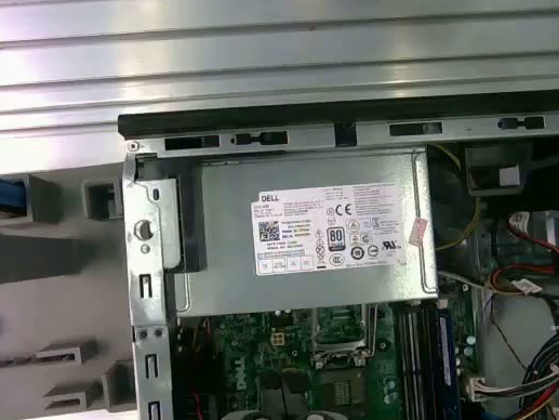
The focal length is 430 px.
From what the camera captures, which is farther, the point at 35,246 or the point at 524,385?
the point at 524,385

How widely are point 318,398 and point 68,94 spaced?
34.1 cm

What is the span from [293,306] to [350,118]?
98mm

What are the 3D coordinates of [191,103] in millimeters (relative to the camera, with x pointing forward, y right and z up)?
(383, -78, 95)

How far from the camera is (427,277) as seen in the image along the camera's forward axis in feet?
0.736

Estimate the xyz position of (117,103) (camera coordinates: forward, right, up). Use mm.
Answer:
(377, -145, 95)

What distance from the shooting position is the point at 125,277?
359 mm

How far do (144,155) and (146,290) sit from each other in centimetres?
6.6

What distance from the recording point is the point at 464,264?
375mm

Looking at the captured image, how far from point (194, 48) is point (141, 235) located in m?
0.244

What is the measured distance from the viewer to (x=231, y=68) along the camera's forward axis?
0.388 m

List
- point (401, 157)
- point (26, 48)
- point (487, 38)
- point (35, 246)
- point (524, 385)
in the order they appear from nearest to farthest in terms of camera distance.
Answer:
point (401, 157) → point (35, 246) → point (524, 385) → point (26, 48) → point (487, 38)

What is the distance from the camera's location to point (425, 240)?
0.741 feet

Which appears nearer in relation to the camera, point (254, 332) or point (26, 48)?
point (254, 332)

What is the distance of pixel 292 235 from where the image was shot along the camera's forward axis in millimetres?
220

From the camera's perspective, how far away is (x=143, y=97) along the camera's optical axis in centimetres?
37.9

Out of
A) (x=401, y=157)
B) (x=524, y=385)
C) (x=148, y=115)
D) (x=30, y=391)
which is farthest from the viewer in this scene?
(x=30, y=391)

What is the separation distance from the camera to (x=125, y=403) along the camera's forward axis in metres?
0.317

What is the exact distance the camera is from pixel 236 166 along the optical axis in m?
0.220

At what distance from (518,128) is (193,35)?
0.926 ft

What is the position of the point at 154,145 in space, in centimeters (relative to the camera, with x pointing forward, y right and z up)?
(20.8, -6.2, 3.1)

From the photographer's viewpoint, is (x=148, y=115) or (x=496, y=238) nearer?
(x=148, y=115)
